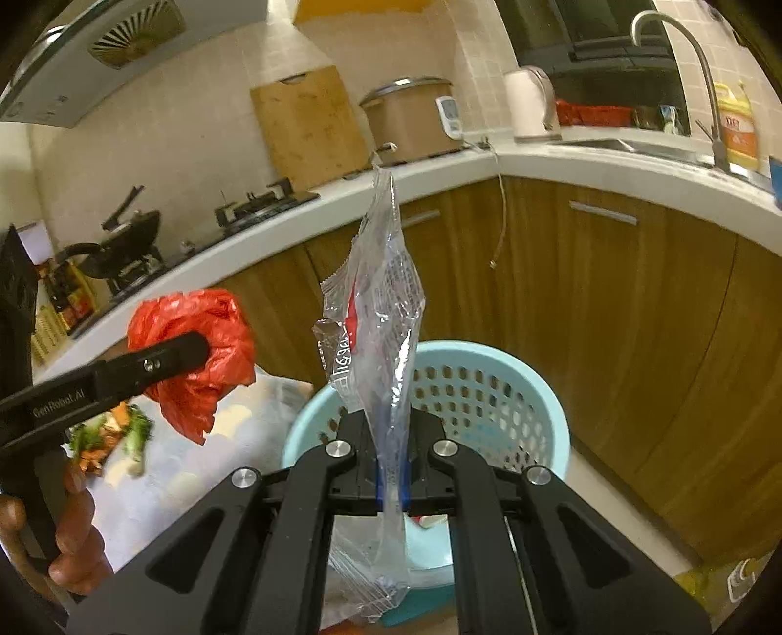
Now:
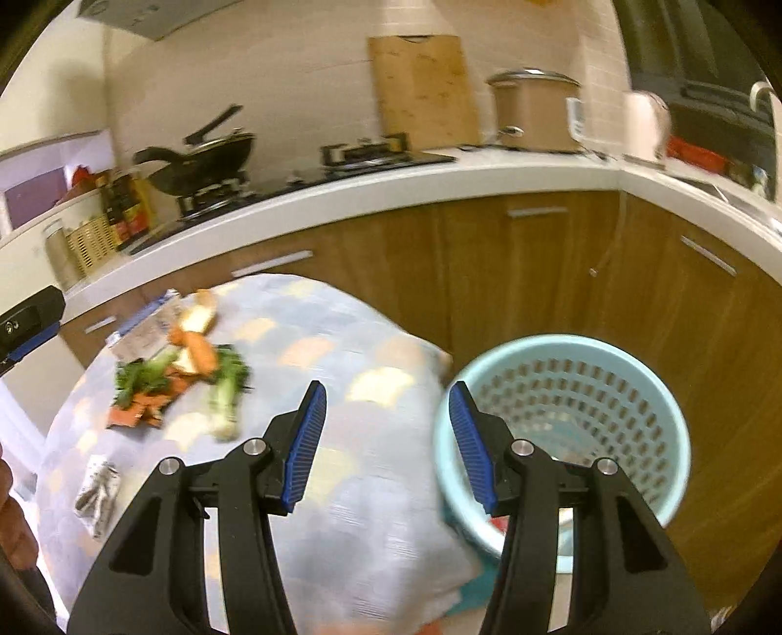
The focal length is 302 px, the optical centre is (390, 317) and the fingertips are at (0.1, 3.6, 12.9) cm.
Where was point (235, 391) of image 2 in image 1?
[141, 439]
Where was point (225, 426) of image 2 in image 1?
[132, 465]
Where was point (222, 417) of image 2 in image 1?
[130, 458]
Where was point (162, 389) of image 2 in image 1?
[98, 445]
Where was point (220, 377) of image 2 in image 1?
[129, 430]
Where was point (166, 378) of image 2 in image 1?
[102, 437]
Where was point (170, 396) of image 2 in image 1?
[106, 451]
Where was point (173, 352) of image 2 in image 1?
[103, 416]
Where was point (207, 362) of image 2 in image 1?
[122, 420]
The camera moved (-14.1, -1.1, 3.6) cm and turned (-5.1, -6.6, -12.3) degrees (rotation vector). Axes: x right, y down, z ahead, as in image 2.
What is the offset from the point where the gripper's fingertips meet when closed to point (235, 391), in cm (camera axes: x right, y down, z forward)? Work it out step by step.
Same point in image 1: (141, 439)
Lens distortion: too large to triangulate
Depth ≈ 24.8 cm
Right of the camera ≈ -14.3 cm
Down from the camera ≈ 6.8 cm
From the fingertips = (right, down, depth) - fingertips = (-14.3, 6.8, 24.8) - (0.1, 3.6, 12.9) = (-14.4, 3.2, 11.9) cm
If I closed now, would that point be between the fingertips? no
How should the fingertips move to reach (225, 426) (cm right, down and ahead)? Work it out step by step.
Same point in image 1: (132, 465)
Lens distortion: too large to triangulate
Depth ≈ 21.0 cm
Right of the camera ≈ -13.5 cm
Down from the camera ≈ 9.0 cm
From the fingertips = (right, down, depth) - fingertips = (-13.5, 9.0, 21.0) - (0.1, 3.6, 12.9) = (-13.6, 5.4, 8.1) cm
If I closed now, would that point be between the fingertips? no
